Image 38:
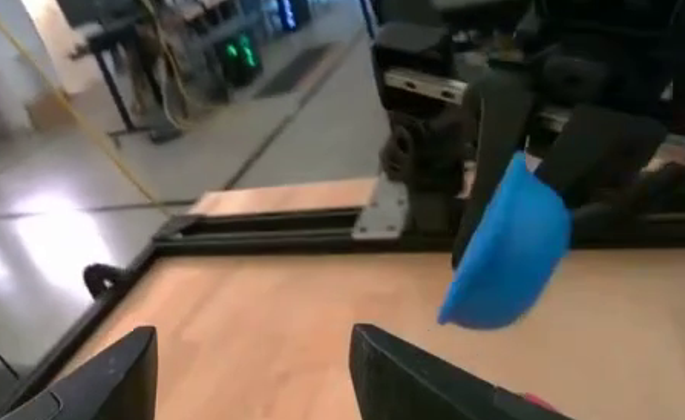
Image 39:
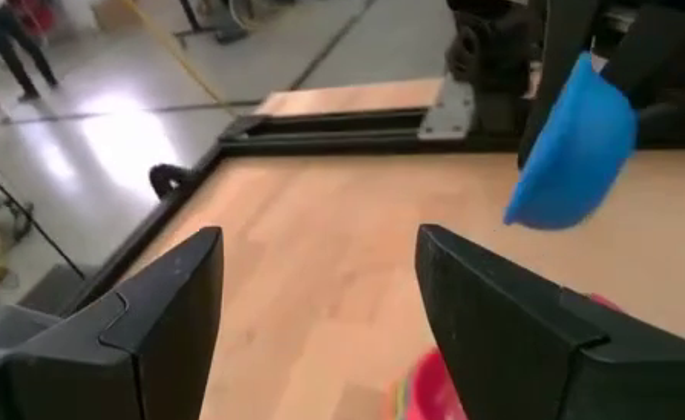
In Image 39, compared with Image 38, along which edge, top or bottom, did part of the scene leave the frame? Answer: top
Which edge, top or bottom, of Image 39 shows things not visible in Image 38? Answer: bottom
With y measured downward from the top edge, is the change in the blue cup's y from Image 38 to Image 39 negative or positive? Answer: negative
